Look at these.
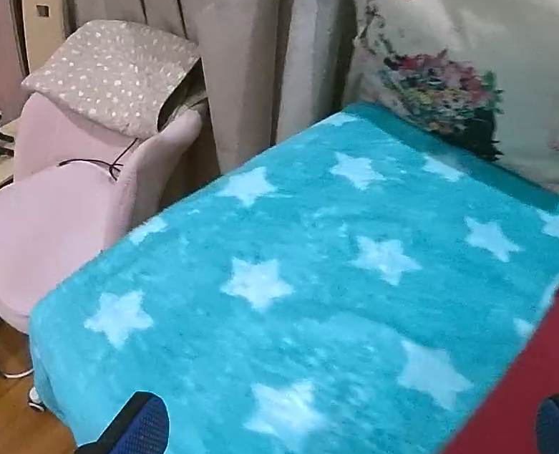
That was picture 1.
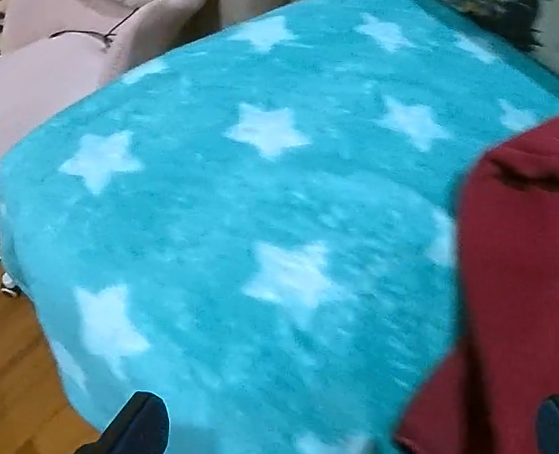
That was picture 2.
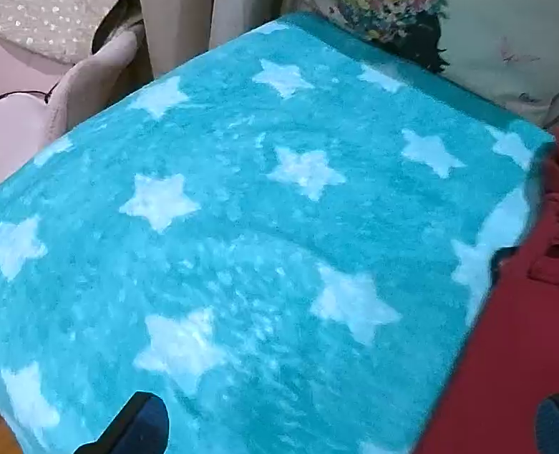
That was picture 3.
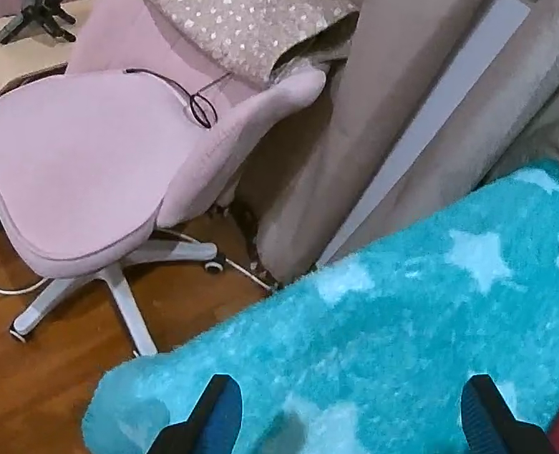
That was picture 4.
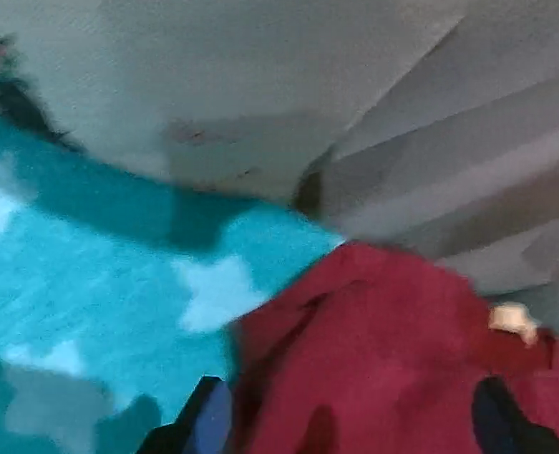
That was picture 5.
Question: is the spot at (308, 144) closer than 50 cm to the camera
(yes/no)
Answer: yes

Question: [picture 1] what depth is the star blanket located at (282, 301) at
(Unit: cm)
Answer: 33.7 cm

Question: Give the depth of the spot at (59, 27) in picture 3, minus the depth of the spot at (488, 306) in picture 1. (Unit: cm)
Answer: 50.0 cm

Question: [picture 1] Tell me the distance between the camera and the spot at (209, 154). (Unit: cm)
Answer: 100.2 cm

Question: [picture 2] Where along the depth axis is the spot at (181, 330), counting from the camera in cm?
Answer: 21.3 cm

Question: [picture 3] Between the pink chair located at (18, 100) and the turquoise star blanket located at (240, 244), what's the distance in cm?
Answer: 87.7 cm

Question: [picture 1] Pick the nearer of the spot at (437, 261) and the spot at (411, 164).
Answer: the spot at (437, 261)

